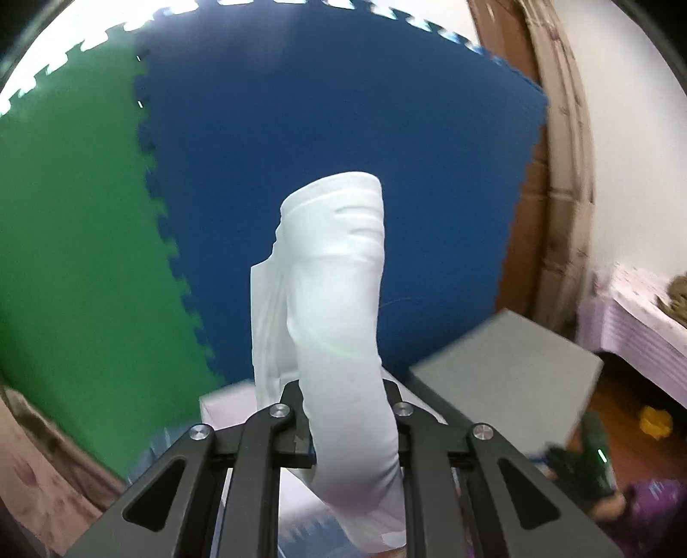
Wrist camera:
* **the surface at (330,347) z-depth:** 0.068 meters
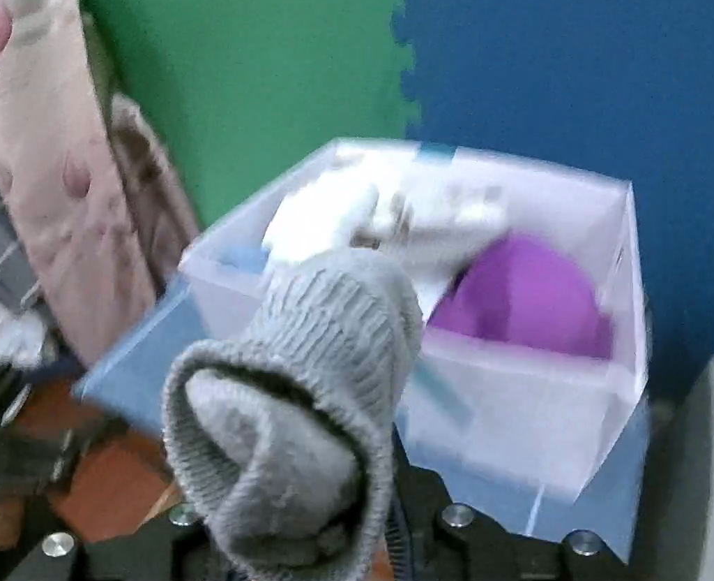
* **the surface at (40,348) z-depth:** 0.979 meters
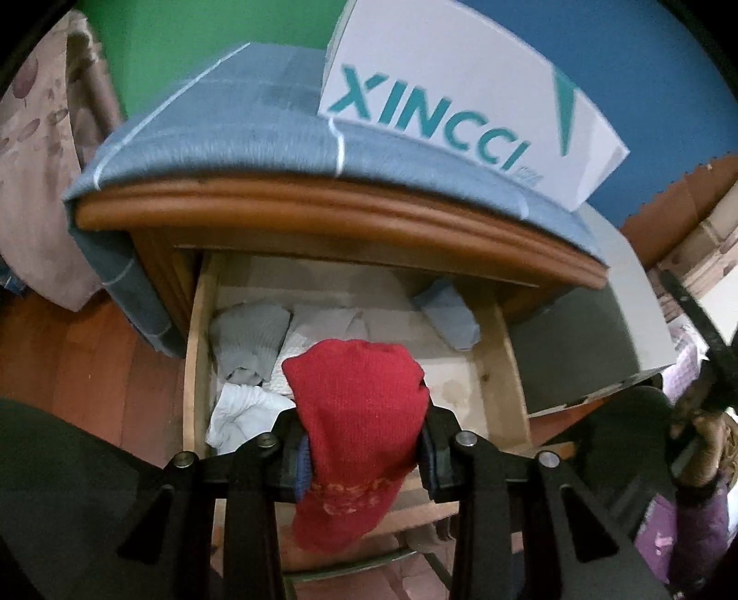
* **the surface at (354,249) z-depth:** 0.191 meters
